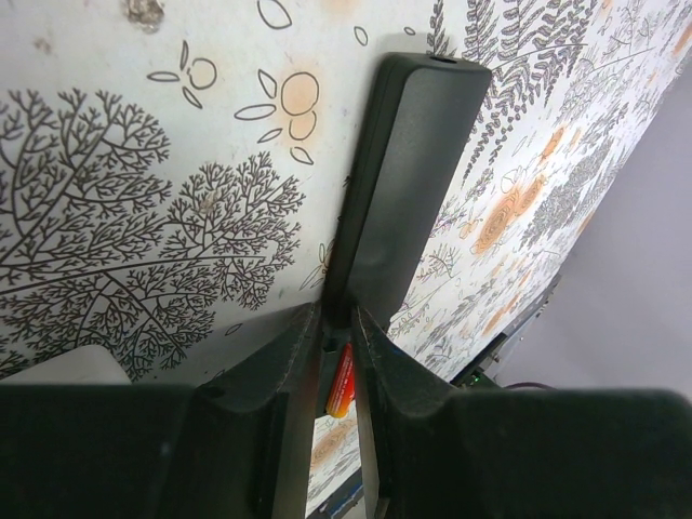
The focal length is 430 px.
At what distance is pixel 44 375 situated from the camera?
0.260ft

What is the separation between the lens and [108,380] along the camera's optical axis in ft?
0.266

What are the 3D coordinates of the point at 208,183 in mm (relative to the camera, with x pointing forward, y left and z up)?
(89, 27, 17)

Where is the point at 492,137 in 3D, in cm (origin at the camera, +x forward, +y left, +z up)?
(18.2, -6.7, 5.4)

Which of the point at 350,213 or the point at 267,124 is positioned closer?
the point at 267,124

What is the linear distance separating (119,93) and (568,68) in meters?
0.210

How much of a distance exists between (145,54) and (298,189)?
0.165 ft

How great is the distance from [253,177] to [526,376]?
81.6 cm

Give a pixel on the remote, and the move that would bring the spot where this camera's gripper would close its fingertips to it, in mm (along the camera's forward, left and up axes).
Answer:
[406,162], offset (-27, -21, 47)

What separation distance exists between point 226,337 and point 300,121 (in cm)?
6.5

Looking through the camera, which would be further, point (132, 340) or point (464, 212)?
point (464, 212)

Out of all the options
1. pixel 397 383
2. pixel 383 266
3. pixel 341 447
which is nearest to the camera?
pixel 397 383

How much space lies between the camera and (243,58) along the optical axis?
79 mm

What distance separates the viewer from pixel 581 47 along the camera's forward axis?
19.8 centimetres

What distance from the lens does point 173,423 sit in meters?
0.032

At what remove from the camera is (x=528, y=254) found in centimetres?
38.6

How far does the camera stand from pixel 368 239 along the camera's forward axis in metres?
0.133

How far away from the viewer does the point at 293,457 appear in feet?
0.234
